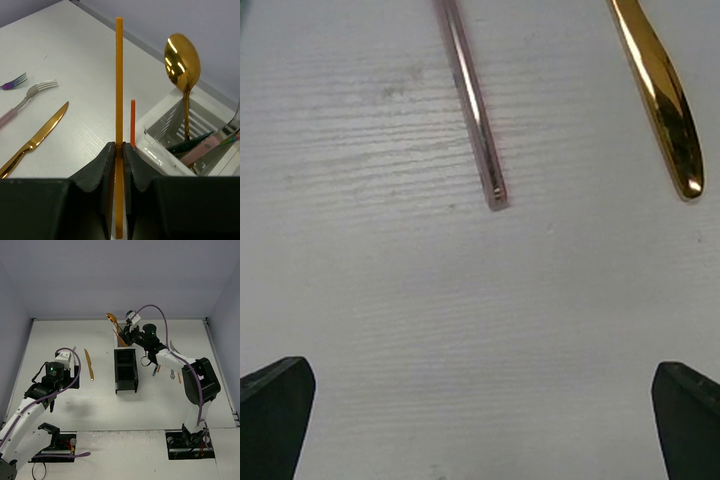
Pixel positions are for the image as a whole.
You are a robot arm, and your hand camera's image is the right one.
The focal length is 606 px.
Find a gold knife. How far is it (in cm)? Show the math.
Position in the image: (649, 64)
Endpoints: (630, 64), (665, 51)
Span in pixels = √((665 − 630)² + (64 − 51)²) = 37 px
Physical span ≈ 1.6 cm
Distance = focal length × physical span ÷ span in pixels = 606 × 1.6 ÷ 37 = 26.2 cm
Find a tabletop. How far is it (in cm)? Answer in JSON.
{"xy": [480, 295], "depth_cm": 27.2}
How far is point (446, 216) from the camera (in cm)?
27.3
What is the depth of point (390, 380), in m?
0.27
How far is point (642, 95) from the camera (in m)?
0.27
